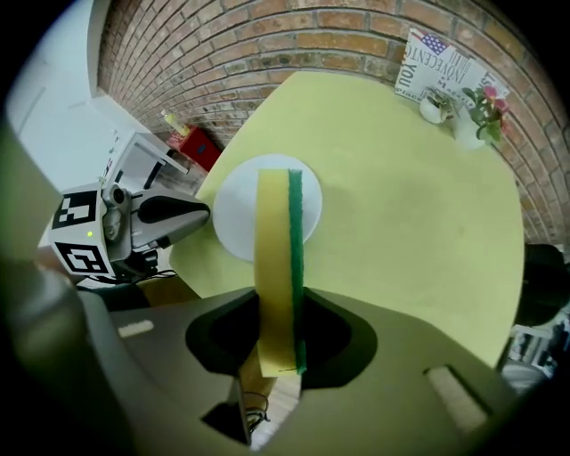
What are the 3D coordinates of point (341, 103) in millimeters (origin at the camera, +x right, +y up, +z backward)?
(113, 241, -207)

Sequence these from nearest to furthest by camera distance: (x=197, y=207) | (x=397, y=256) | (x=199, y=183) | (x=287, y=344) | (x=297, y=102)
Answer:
(x=287, y=344) < (x=397, y=256) < (x=197, y=207) < (x=297, y=102) < (x=199, y=183)

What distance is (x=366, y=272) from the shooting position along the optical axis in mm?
138

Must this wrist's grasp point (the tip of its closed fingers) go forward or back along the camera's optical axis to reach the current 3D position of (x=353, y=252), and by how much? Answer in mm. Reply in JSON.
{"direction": "forward", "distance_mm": 40}

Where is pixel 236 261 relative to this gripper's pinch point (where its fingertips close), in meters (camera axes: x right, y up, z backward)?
(-0.058, 0.002, -0.065)

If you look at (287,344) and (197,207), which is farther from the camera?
(197,207)

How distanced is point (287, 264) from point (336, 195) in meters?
0.12

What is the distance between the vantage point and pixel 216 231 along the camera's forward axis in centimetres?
17.8

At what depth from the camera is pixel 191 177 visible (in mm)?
1307

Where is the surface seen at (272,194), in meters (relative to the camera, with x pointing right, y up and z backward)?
(-0.009, 0.022, -0.101)

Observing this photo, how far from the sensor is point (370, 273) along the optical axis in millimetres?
136

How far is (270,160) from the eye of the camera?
0.19 meters

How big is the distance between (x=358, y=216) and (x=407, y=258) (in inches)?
3.23

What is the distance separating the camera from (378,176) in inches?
6.30

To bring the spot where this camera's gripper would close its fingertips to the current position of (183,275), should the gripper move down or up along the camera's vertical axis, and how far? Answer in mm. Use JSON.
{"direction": "down", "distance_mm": 34}

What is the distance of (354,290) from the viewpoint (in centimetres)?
13.6

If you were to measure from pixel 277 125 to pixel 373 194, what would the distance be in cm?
20.7

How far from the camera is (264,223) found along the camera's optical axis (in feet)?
0.32

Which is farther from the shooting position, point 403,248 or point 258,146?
point 258,146

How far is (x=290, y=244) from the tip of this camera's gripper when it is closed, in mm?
42

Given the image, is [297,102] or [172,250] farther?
[297,102]

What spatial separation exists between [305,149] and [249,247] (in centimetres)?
16.7

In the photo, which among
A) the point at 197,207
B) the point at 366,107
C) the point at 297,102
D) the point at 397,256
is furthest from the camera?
the point at 297,102

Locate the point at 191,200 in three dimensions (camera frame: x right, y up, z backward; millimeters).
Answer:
(-127, 31, -162)

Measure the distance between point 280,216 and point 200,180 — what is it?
1.53 m

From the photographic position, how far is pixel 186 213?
5.87 inches

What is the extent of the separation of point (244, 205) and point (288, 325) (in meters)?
0.15
